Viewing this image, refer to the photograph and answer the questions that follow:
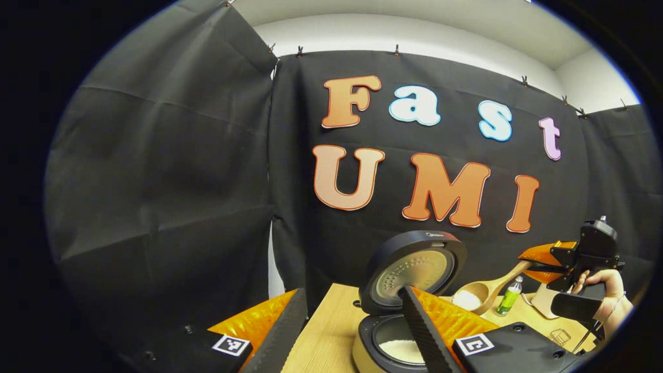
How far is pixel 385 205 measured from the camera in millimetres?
868

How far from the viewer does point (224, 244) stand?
68.6 cm

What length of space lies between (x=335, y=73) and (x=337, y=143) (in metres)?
0.459

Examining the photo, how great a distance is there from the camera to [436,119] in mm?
815

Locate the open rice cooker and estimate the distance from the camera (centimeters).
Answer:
[393,351], 33.2 centimeters

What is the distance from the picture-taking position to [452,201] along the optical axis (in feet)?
2.557

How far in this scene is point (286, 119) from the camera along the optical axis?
3.348ft

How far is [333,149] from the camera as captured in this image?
942 mm

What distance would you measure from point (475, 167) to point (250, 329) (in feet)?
3.172

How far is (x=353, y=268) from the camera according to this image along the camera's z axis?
3.009ft

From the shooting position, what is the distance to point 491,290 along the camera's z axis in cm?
23.4

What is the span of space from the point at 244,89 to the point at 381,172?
75.7 centimetres

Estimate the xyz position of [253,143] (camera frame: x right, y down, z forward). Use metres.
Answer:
(-0.365, -0.232, 0.903)

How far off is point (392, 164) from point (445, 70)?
2.220ft

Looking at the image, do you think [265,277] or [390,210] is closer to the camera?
[390,210]

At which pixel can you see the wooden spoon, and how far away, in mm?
(484,292), 246 mm

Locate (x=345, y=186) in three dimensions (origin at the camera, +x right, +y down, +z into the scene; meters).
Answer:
(0.062, -0.002, 0.924)

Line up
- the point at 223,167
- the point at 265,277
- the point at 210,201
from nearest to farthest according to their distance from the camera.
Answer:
the point at 210,201 < the point at 223,167 < the point at 265,277

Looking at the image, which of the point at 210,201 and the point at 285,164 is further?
the point at 285,164
